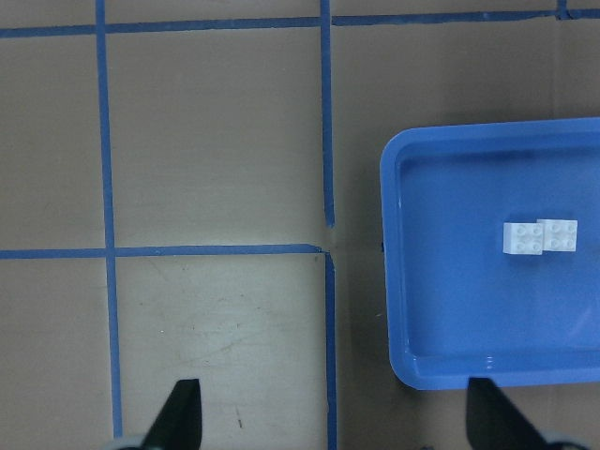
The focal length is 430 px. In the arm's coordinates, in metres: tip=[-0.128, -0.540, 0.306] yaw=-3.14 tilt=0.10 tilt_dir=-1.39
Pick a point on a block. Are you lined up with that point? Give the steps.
Block: pixel (523, 238)
Where the gripper would land: (321, 276)
Offset right in the image ≈ 0.206 m
Offset up in the image ≈ 0.039 m
Image right, in the arm's axes = (cos(yaw), sin(yaw)) = (cos(-3.14), sin(-3.14)) = (-1.000, -0.002)
Image up, in the arm's axes = (-sin(yaw), cos(yaw)) = (0.002, -1.000)
Move = offset right × image right + offset up × image up = 0.206 × (-1.000, -0.002) + 0.039 × (0.002, -1.000) = (-0.206, -0.039) m
Target = tip + move = (-0.128, -0.540) + (-0.206, -0.039) = (-0.334, -0.579) m
Length of the move = √((-0.206)² + (-0.039)²) = 0.210 m
Lined up (within 0.02 m)? 0.210 ≥ 0.02, so no
